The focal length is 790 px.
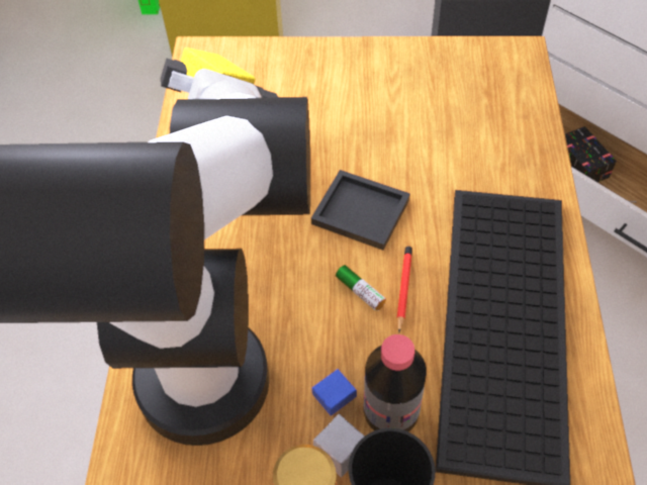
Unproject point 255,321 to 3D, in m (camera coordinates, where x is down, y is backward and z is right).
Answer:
(0.090, -0.892, -0.077)

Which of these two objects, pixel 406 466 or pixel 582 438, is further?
pixel 582 438

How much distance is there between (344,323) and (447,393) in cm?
14.1

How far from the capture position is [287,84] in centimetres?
111.5

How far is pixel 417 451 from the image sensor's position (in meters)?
0.715

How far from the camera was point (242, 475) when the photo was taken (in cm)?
79.0

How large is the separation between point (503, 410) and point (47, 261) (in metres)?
0.534

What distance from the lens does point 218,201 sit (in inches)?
22.00

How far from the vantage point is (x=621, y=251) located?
1.997 meters

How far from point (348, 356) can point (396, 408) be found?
126mm

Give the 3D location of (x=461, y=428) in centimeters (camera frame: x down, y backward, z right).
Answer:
(18.8, -79.5, 13.9)

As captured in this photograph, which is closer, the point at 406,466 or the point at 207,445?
the point at 406,466

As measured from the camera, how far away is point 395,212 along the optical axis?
96.1 centimetres

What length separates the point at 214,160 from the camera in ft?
1.864

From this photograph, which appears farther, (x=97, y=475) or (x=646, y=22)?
(x=646, y=22)

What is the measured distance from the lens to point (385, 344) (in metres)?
0.718

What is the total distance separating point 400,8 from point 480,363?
1.955 metres
